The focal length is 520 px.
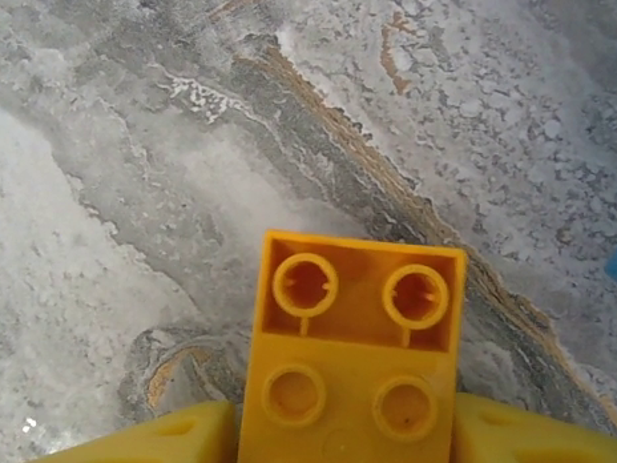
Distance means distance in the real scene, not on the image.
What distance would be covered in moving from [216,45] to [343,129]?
31 mm

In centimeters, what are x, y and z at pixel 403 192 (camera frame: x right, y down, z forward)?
(1.8, -0.8, 9.9)

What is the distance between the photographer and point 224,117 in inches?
4.03

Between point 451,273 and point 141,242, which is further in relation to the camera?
point 141,242

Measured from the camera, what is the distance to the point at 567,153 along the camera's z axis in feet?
0.318

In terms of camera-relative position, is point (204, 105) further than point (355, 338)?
Yes

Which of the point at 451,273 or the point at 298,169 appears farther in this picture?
the point at 298,169

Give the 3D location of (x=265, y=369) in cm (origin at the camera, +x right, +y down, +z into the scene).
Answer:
(-0.6, 2.1, 7.9)

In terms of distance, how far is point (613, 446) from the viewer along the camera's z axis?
0.068 m

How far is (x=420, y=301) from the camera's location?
8.2cm

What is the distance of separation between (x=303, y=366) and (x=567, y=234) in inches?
2.22

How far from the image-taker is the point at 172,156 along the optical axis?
103mm

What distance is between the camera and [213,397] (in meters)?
0.098

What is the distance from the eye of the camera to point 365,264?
82mm

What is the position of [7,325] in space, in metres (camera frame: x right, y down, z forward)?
(-0.058, 0.018, 0.102)

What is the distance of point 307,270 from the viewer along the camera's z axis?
0.270 feet

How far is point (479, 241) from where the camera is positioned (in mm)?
97

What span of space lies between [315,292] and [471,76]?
53 mm

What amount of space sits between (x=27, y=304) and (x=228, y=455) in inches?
1.96

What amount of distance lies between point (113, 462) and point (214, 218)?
0.149 ft

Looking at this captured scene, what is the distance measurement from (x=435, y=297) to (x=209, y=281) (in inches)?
1.72
